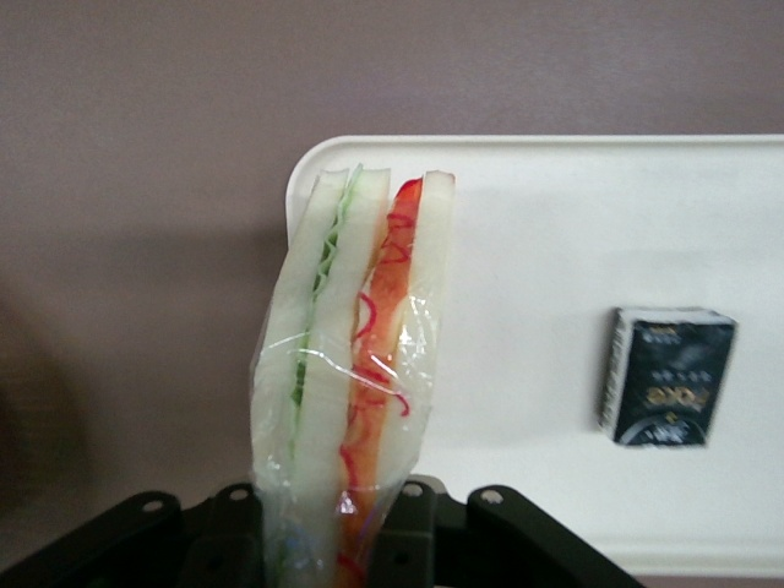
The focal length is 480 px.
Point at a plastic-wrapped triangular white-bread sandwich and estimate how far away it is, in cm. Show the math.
Location: (344, 373)
Endpoints: (255, 367), (431, 387)
Size in the image = √((431 - 255)² + (387 - 367)²) = 177 px
Real size ≈ 5.2 cm
Depth = focal length · real size / size in the image = 480 · 5.2 / 177 = 14.1 cm
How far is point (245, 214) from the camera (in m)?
0.26
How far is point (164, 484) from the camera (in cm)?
30.8
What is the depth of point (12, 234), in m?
0.27
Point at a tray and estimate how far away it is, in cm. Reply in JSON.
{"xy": [578, 227], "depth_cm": 25.5}
